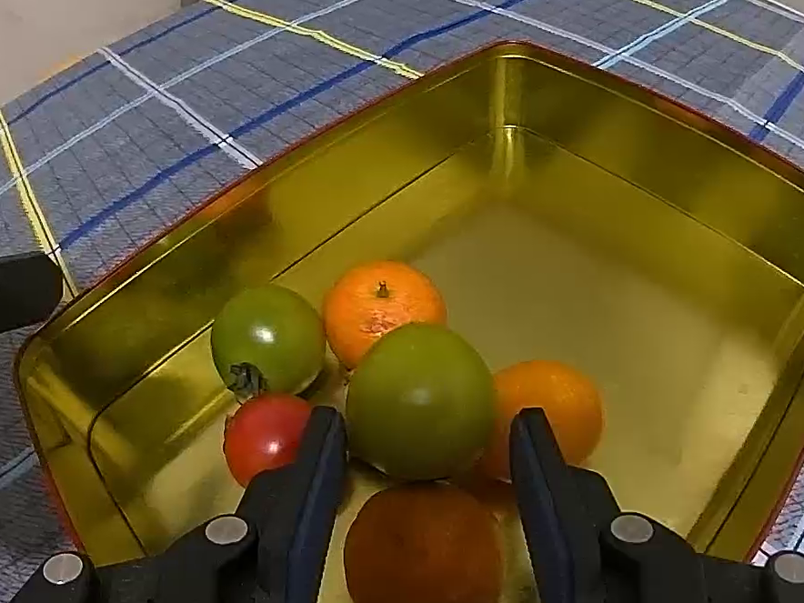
**To swap the red tomato at 265,431 and the green fruit at 421,394, which way should someone at the camera slide the green fruit at 421,394, left or right?**
left

**If I want a cropped picture showing the green fruit at 421,394 without the red tomato at 265,431, should I cut from the left or right side?**
left

